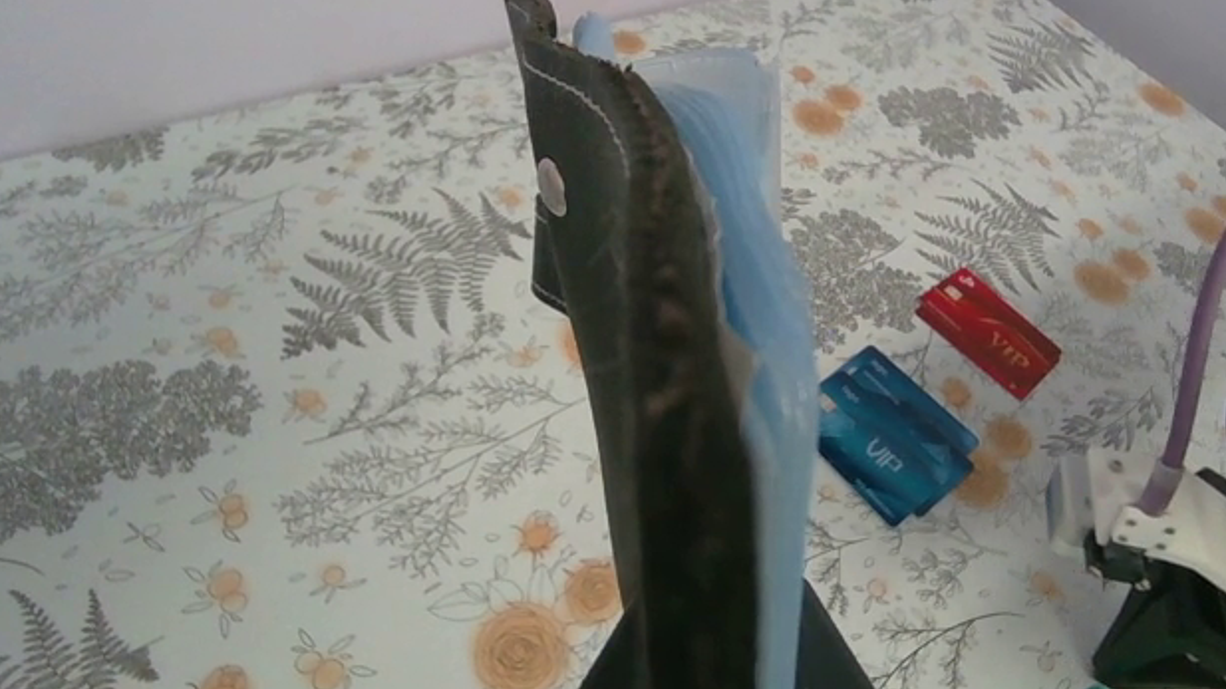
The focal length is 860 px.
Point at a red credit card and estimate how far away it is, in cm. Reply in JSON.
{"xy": [964, 312], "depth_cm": 55.9}
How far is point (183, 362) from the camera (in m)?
0.421
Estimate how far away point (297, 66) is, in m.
0.546
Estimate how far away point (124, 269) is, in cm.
44.6
